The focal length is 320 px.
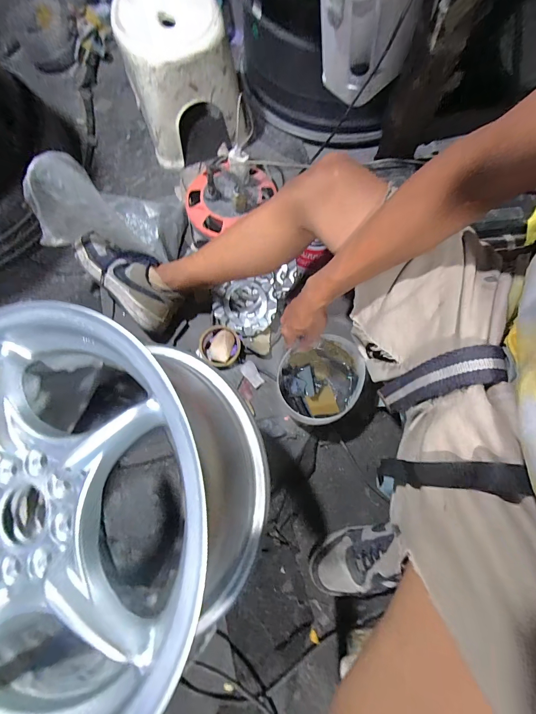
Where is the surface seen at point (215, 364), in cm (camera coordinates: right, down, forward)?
(-10.8, 1.5, 65.6)

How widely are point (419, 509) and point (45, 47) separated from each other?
4.365ft

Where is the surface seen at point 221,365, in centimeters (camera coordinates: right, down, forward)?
(-9.6, 1.7, 65.6)

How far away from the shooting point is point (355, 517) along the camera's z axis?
0.592 meters

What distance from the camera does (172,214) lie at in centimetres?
69.7

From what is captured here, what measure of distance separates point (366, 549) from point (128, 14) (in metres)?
1.084

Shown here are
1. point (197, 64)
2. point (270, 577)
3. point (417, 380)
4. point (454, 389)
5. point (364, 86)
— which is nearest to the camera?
point (454, 389)

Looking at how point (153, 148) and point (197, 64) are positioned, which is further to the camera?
point (153, 148)

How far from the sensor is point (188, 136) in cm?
74.8

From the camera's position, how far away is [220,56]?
62.4cm

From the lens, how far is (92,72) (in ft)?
2.903

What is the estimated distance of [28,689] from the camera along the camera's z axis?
30.8 centimetres

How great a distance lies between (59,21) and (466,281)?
1230 mm

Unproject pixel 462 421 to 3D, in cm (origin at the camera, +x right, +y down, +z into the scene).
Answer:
(18.8, 6.3, 30.8)

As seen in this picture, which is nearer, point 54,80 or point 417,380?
point 417,380

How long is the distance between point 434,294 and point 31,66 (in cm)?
115.8

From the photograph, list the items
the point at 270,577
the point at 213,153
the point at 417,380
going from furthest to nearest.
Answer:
the point at 213,153 > the point at 270,577 > the point at 417,380

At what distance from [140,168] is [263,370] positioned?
24.27 inches

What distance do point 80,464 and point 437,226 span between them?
1.415 feet

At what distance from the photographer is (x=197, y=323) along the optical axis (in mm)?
702

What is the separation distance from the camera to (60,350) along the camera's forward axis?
0.357 metres

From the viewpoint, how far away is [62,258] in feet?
2.461
